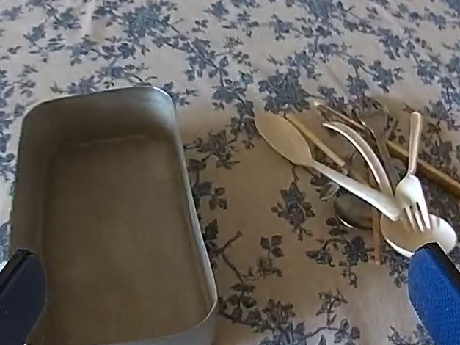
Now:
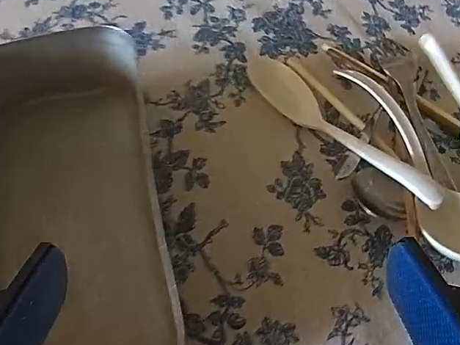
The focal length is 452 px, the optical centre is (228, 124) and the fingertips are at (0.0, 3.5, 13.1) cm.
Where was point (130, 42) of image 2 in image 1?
[169, 101]
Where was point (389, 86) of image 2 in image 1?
[364, 133]
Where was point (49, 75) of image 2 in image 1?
[103, 124]
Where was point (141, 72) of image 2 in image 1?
[177, 124]
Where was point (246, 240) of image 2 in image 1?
[255, 245]
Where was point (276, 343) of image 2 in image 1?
[278, 317]
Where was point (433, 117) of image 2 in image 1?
[399, 157]
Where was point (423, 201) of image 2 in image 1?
[387, 216]
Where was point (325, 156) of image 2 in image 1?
[314, 186]
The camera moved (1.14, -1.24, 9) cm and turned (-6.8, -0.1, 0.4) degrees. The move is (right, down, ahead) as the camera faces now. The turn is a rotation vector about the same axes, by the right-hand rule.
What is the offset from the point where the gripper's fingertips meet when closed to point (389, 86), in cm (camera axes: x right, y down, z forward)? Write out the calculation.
In image 1: (364, 133)
Lens distortion: small
With the camera's turn undone = (364, 133) rotated by (6.8, 0.1, -0.4) degrees = (365, 78)
Shift in x = 365 - 389 = -24 px
Pixels from centre = 365 - 228 = 137 px
Depth = (focal length * move right - pixels from centre * move ahead) / shift = (452 * 1.14 - 137 * 9) / (-24) = (515.28 - 1233) / (-24) = -717.72 / (-24) = 29.9 cm
Right of the camera: about 11.1 cm
Down from the camera: about -2.6 cm
Offset = (right, down, depth) - fingertips = (11.1, -2.6, 29.9) - (0.0, 3.5, 13.1) = (11.1, -6.1, 16.8) cm
Between the fingers? no
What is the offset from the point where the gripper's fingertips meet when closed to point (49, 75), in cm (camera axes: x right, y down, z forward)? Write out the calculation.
In image 1: (103, 124)
Lens distortion: too large to triangulate
Depth: about 27.7 cm
Right of the camera: about -11.6 cm
Down from the camera: about -3.2 cm
Offset = (right, down, depth) - fingertips = (-11.6, -3.2, 27.7) - (0.0, 3.5, 13.1) = (-11.6, -6.7, 14.6) cm
Between the fingers? no
